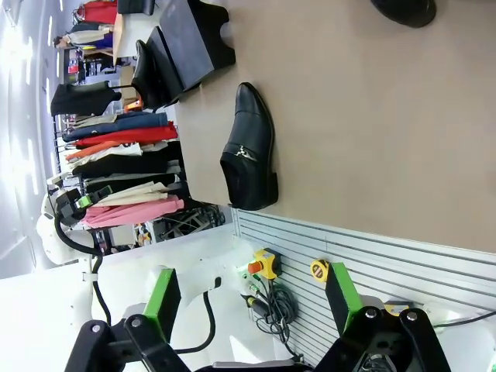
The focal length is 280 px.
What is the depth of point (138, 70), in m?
0.825
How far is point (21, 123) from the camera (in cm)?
389.9
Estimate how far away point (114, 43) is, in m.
3.371
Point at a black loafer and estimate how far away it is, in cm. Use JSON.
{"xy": [246, 155], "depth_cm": 55.1}
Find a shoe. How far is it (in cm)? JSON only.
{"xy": [414, 13], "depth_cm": 22.6}
